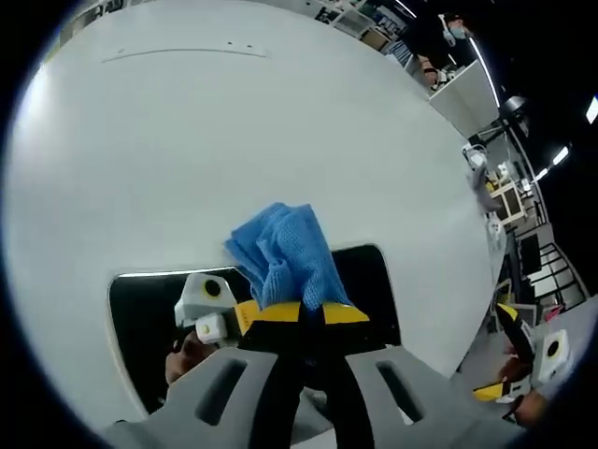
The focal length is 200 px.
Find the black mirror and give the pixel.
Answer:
(140, 327)

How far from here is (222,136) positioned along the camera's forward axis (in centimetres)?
15.5

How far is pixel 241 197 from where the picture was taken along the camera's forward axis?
14.6 centimetres

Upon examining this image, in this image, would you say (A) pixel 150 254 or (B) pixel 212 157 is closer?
(A) pixel 150 254

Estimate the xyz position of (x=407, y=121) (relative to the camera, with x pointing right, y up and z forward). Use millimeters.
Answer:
(241, 240, 389)

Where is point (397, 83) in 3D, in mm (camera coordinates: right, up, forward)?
(326, 497, 537)

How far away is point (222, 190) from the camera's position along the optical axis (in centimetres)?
14.0

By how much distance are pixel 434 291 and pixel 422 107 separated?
27.25 inches

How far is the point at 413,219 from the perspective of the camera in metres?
0.243

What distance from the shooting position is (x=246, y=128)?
0.169 m

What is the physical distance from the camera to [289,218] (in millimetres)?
131

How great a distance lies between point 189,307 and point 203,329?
1.7 cm

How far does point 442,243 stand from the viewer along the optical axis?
10.52 inches

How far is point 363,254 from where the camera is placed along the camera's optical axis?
176mm

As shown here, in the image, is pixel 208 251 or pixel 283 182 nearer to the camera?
pixel 208 251

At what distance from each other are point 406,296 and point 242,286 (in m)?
0.174

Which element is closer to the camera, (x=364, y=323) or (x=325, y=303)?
(x=364, y=323)

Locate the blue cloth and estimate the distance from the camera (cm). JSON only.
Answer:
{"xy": [285, 254], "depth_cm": 12.1}

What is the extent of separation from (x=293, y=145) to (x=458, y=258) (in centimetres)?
34.5
